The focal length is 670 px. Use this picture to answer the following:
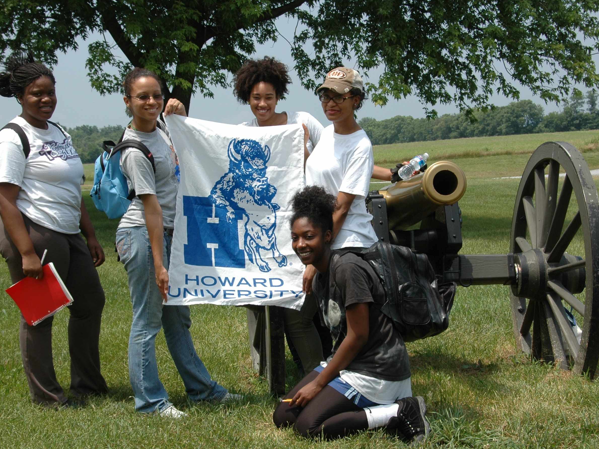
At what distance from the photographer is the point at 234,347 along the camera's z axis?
5.40 meters

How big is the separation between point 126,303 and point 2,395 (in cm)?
282

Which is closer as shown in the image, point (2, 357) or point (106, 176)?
point (106, 176)

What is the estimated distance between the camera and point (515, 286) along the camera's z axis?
14.8ft

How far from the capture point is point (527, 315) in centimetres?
489

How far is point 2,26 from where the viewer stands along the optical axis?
1221 cm

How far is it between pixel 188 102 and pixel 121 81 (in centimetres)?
137

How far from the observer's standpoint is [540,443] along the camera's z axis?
10.7ft

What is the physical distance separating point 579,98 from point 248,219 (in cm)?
1202

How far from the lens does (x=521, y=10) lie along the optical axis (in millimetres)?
13400

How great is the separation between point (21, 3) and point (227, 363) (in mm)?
9483

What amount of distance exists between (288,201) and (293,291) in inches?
22.9

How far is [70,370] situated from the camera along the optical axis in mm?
4390

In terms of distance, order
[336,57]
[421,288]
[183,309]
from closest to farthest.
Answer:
[421,288] < [183,309] < [336,57]

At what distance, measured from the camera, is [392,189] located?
4.21 m

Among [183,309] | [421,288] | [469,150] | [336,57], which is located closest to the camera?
[421,288]

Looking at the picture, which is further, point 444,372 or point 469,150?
point 469,150

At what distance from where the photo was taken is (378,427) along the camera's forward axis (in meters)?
3.42

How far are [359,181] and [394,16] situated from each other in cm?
1080

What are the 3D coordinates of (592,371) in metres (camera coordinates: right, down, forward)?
(1.73, 0.87, 3.95)

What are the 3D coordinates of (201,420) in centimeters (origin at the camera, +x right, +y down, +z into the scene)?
(-55, 111, 376)

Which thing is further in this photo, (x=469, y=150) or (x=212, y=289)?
(x=469, y=150)

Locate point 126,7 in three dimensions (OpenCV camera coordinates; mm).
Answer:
(-3342, -4196, 12946)
